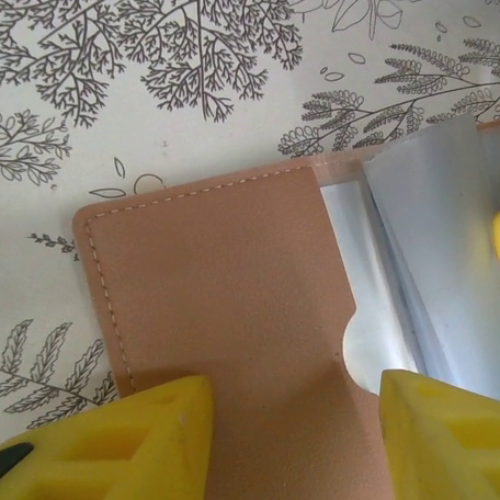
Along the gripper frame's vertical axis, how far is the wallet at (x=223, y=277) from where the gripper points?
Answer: It's 1.5 cm up.
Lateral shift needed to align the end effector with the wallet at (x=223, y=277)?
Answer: Best guess: 1.8 cm to the left.
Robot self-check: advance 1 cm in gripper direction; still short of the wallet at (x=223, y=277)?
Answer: yes
